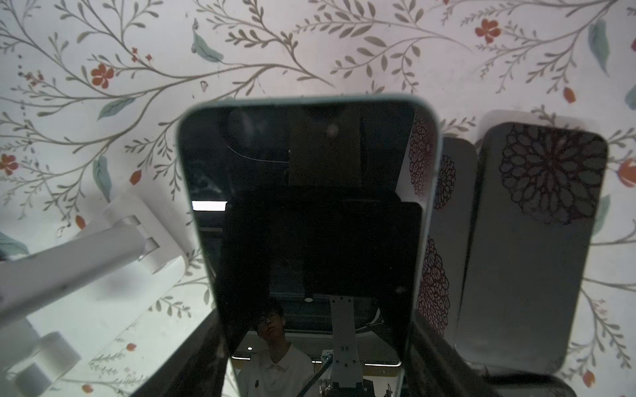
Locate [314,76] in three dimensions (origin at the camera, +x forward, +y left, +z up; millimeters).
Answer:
(148, 1, 73)

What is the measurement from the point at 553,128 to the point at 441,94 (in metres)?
0.069

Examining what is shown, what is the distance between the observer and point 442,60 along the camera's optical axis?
14.6 centimetres

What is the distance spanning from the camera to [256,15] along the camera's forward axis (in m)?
0.148

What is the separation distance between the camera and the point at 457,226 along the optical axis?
0.141 m

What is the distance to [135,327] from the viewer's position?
0.155 metres

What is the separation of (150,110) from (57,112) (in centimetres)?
6.6

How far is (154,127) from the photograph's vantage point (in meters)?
0.152

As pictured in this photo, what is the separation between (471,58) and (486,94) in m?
0.024

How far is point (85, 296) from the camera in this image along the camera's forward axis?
0.155m

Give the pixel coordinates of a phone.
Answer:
(309, 224)

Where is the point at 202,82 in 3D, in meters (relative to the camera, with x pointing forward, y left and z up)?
(0.150, 0.077, 0.070)

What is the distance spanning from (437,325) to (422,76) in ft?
0.502

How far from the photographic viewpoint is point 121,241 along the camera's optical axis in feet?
0.388

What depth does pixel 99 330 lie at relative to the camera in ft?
0.501
